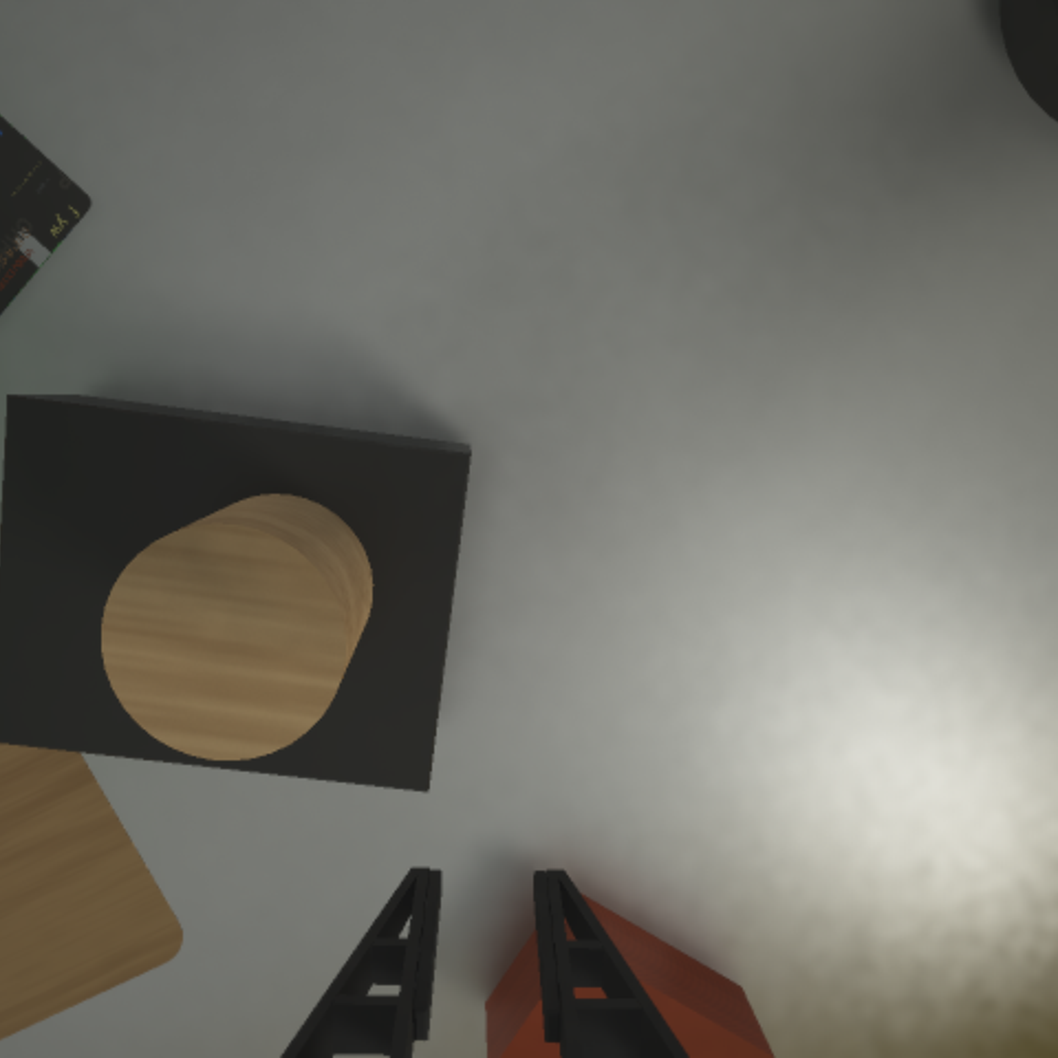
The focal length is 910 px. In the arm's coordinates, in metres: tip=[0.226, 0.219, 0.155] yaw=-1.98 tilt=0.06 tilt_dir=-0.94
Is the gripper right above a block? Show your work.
Block: pixel (666, 975)
Spot straight below the gripper: (476, 641)
Offset right in the picture ~ 0.064 m
Offset up in the picture ~ -0.108 m
Picture right, in the arm's axes = (cos(yaw), sin(yaw)) = (cos(-1.98), sin(-1.98)) = (-0.398, -0.917)
Picture up, in the arm's axes = (-sin(yaw), cos(yaw)) = (0.917, -0.398)
Move = offset right * picture right + offset up * picture up = 0.064 * (-0.398, -0.917) + (-0.108) * (0.917, -0.398) = (-0.125, -0.016) m
Target = tip + move = (0.226, 0.219) + (-0.125, -0.016) = (0.101, 0.203) m
Length of the move = sqrt((-0.125)**2 + (-0.016)**2) = 0.126 m
Lined up (within 0.02 m)? 0.126 >= 0.02, so no
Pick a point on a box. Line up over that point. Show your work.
Box: pixel (170, 479)
Spot straight below the gripper: (476, 641)
Offset right in the picture ~ -0.085 m
Offset up in the picture ~ 0.059 m
Picture right, in the arm's axes = (cos(yaw), sin(yaw)) = (cos(-1.98), sin(-1.98)) = (-0.398, -0.917)
Picture up, in the arm's axes = (-sin(yaw), cos(yaw)) = (0.917, -0.398)
Move = offset right * picture right + offset up * picture up = -0.085 * (-0.398, -0.917) + 0.059 * (0.917, -0.398) = (0.088, 0.054) m
Target = tip + move = (0.226, 0.219) + (0.088, 0.054) = (0.314, 0.273) m
Length of the move = sqrt(0.088**2 + 0.054**2) = 0.103 m
Already lined up (within 0.02 m)? 0.103 >= 0.02, so no
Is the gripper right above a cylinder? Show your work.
Cylinder: pixel (239, 627)
Spot straight below the gripper: (476, 641)
Offset right in the picture ~ -0.052 m
Offset up in the picture ~ 0.033 m
Picture right, in the arm's axes = (cos(yaw), sin(yaw)) = (cos(-1.98), sin(-1.98)) = (-0.398, -0.917)
Picture up, in the arm's axes = (-sin(yaw), cos(yaw)) = (0.917, -0.398)
Move = offset right * picture right + offset up * picture up = -0.052 * (-0.398, -0.917) + 0.033 * (0.917, -0.398) = (0.051, 0.035) m
Target = tip + move = (0.226, 0.219) + (0.051, 0.035) = (0.277, 0.254) m
Length of the move = sqrt(0.051**2 + 0.035**2) = 0.062 m
Lined up (within 0.02 m)? 0.062 >= 0.02, so no
